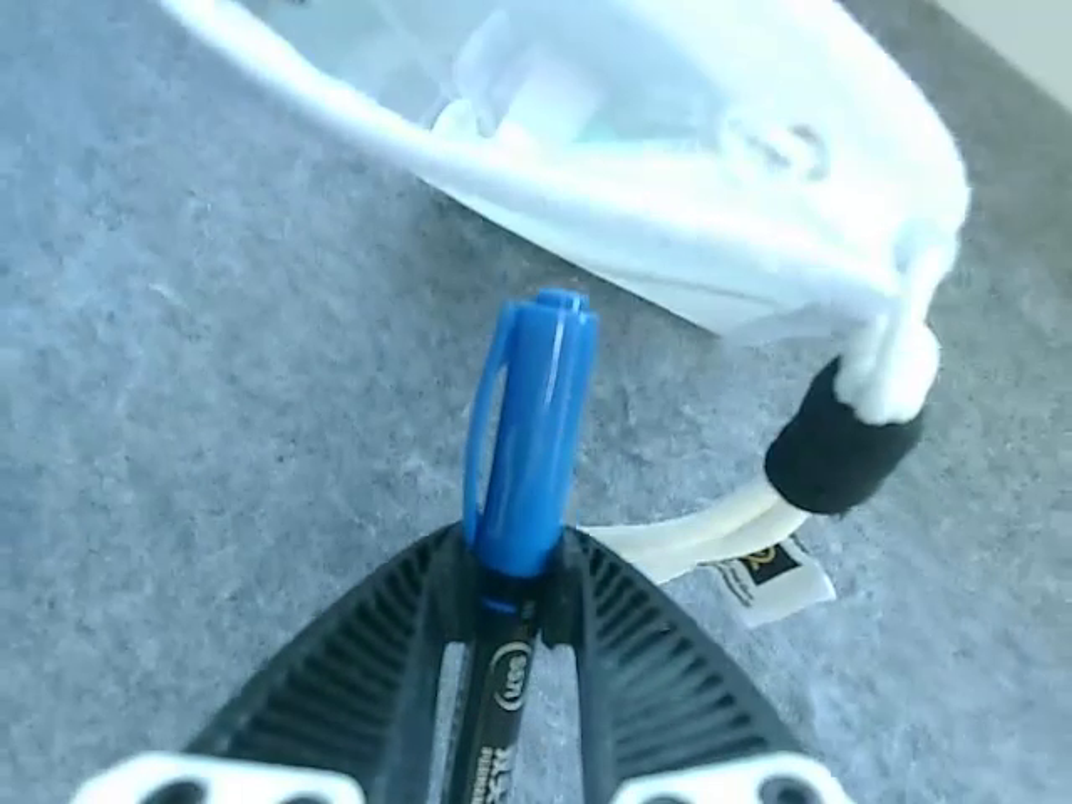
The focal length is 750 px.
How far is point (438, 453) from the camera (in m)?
0.25
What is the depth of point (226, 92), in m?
0.29
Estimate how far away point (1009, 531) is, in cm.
27.1
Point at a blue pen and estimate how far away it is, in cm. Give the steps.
Location: (545, 335)
Opposite edges: (466, 540), (551, 555)
Apparent span = sqrt((551 - 466)^2 + (555 - 540)^2) = 86 px
Actual span: about 1.4 cm
Distance = focal length * actual span / apparent span = 750 * 1.4 / 86 = 12.2 cm
